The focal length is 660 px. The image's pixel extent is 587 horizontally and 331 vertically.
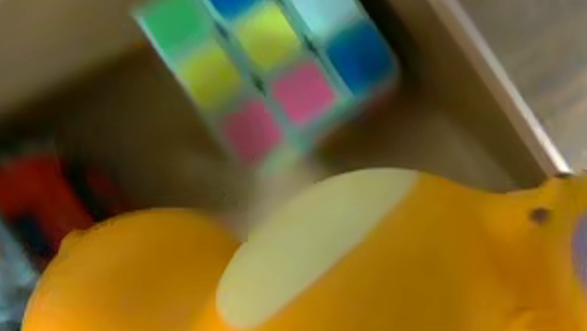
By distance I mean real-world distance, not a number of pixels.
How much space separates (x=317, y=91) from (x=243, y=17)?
0.03 m

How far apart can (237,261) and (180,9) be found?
0.387 feet

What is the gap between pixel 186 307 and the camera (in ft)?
0.40

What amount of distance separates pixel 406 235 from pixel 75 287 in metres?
0.07

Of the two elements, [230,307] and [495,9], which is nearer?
[230,307]

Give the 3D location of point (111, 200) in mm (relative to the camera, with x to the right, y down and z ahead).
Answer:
(-64, 13, 246)

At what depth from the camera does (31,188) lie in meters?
0.21

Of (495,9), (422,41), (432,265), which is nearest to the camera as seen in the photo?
(432,265)

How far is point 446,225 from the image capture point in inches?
3.69

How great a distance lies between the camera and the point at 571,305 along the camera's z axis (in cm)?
8.8

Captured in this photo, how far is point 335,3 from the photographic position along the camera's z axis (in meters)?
0.19

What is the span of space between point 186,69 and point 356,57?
4.9 centimetres

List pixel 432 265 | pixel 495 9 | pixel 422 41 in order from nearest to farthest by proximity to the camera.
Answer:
pixel 432 265
pixel 422 41
pixel 495 9

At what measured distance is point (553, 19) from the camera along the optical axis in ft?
0.78

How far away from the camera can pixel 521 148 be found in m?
0.15

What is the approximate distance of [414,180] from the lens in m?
0.10

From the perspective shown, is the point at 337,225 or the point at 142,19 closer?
the point at 337,225

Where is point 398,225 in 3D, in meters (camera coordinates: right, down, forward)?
(0.015, 0.009, 0.093)

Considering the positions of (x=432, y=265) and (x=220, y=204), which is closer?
(x=432, y=265)

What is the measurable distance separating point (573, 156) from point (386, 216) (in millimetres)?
169

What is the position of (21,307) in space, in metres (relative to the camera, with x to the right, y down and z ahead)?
(-0.075, 0.040, 0.189)

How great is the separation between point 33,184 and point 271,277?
0.15 m

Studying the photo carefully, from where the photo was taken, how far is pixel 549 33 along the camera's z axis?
0.24 m
